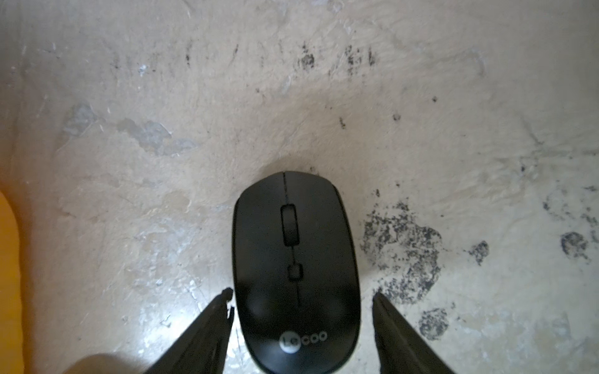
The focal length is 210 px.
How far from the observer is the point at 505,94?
12.1cm

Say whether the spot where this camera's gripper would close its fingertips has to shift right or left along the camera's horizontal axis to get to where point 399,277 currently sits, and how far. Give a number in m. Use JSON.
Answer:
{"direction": "right", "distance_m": 0.059}

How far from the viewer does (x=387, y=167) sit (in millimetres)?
119

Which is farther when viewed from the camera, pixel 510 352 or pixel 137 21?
pixel 510 352

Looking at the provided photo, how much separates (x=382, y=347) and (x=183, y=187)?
117 mm

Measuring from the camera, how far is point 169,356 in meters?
0.062

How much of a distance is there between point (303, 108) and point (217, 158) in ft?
0.175

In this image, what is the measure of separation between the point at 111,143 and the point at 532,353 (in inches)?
10.74

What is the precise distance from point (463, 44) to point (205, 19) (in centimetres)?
14.2

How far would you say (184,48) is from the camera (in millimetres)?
111

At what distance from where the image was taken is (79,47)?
10.8 centimetres

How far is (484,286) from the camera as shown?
0.415ft

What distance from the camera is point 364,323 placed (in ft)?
0.406

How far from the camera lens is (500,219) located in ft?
0.408

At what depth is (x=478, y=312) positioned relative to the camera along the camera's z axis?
5.01 inches

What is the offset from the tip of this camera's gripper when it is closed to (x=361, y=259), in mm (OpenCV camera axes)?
(36, -11, 26)

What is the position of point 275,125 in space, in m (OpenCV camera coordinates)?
(-0.012, -0.031, 0.115)

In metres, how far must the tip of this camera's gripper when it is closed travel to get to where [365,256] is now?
0.048

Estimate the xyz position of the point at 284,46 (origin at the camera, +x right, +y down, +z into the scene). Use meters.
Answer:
(-0.007, -0.070, 0.113)

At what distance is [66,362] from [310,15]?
0.723 ft

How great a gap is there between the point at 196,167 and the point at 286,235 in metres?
0.062

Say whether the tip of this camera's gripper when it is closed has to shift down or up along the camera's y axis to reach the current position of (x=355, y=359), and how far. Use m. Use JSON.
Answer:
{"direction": "down", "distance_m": 0.045}

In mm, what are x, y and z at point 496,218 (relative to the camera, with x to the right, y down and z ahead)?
(118, 18, 124)
